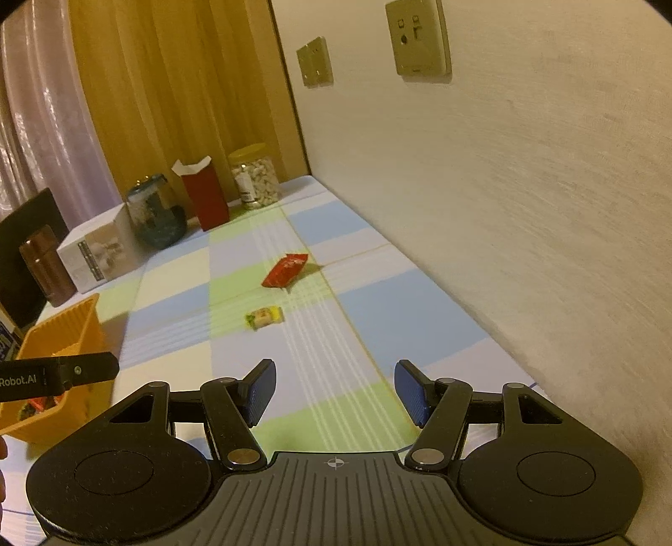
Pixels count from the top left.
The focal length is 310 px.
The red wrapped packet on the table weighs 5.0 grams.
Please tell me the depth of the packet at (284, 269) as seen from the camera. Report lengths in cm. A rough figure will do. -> 43cm
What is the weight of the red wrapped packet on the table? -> 5.0 grams
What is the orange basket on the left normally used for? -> Holding small items
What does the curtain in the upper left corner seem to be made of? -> It seems to be made of a shiny fabric.
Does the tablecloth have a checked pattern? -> Yes, it does
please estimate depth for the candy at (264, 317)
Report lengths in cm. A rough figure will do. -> 39cm
